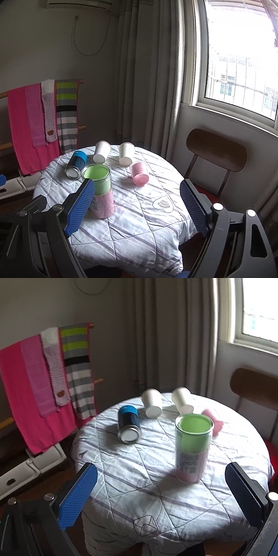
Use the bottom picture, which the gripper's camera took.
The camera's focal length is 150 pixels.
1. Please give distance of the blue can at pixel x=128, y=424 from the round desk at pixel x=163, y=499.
7.9 inches
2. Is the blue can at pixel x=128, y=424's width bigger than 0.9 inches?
yes
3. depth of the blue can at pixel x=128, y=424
14.9 inches
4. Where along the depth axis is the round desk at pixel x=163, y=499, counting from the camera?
10.3 inches
